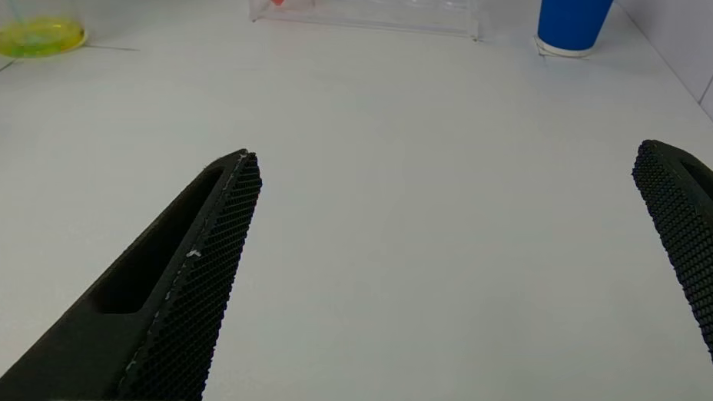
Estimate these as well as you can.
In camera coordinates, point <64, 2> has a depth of 17.6 inches.
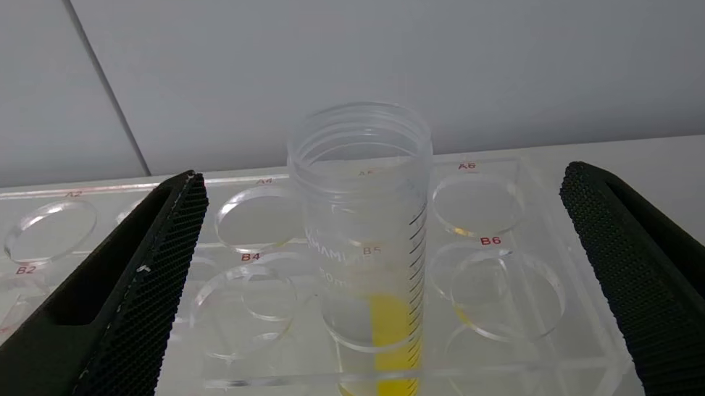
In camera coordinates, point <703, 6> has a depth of 10.0 inches.
